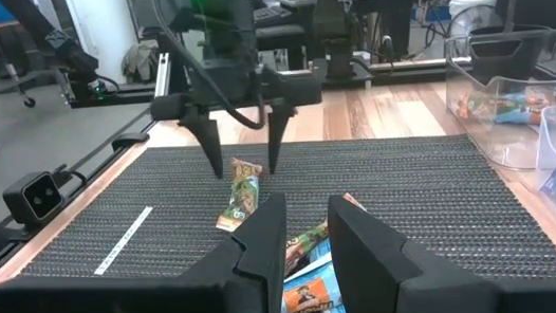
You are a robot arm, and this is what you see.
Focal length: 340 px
Is pixel (10, 147) located more distant from the camera compared to pixel (193, 115)?
A) Yes
B) No
A)
Please tell me the depth of pixel (140, 245) as seen from the camera.
A) 44 millimeters
B) 89 millimeters
C) 177 millimeters
D) 354 millimeters
D)
Compared with pixel (241, 167), is pixel (129, 43) farther from the camera?
A) No
B) Yes
B)
Give the depth of pixel (413, 97) relative to the camera.
A) 648 millimeters
B) 390 millimeters
A)
Need depth of pixel (141, 220) from the camera.
A) 242 millimeters
B) 394 millimeters
B)
Distance, pixel (413, 97) to pixel (129, 43)?
A) 14525 millimeters
B) 6616 millimeters
C) 4465 millimeters
D) 9803 millimeters
C)
